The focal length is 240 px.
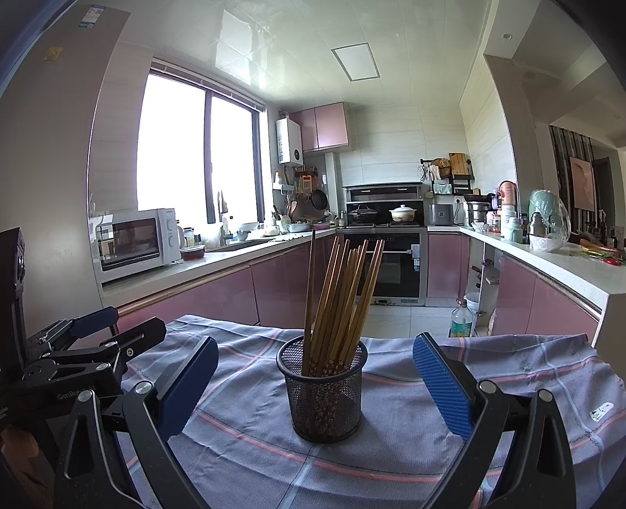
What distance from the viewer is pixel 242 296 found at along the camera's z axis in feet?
3.59

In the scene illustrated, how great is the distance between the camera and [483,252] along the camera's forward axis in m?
1.33

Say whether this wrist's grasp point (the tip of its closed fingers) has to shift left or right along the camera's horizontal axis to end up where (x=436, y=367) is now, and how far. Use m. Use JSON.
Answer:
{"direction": "right", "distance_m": 0.051}

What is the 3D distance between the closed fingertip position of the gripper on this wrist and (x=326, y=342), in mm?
135

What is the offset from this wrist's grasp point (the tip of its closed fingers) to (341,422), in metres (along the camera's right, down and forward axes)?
(0.026, 0.116, 0.078)

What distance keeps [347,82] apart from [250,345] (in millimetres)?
2494

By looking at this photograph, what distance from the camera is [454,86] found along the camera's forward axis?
1.61 metres

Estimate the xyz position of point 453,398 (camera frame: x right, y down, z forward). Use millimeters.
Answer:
(53, 48, 71)

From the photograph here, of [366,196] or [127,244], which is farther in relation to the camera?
[366,196]

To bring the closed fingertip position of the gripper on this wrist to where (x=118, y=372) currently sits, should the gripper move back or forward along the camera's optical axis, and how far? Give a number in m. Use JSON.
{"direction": "back", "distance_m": 0.045}

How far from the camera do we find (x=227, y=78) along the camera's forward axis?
1530mm

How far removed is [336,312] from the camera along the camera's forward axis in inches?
10.44

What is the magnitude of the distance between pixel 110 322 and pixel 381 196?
8.965 ft

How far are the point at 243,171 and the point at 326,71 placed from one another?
4.153ft

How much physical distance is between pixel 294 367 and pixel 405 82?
266.8cm

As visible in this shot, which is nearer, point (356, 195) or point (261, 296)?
point (261, 296)

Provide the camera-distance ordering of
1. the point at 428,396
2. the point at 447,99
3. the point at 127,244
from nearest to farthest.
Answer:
the point at 428,396
the point at 127,244
the point at 447,99

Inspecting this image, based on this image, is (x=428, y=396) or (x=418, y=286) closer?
(x=428, y=396)

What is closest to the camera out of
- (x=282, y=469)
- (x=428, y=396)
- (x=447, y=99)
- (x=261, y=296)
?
(x=282, y=469)

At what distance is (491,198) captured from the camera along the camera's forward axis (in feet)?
4.70

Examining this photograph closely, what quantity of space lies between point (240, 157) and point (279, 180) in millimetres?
475

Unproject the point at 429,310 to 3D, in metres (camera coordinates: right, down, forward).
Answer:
(1.109, 0.376, 2.120)

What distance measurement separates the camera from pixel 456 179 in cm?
221.0

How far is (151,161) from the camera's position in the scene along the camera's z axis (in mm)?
1156

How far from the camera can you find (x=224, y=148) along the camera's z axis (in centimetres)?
183.5

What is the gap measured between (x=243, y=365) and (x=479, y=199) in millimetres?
2001

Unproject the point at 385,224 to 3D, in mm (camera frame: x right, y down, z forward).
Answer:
(730, -481, 2346)
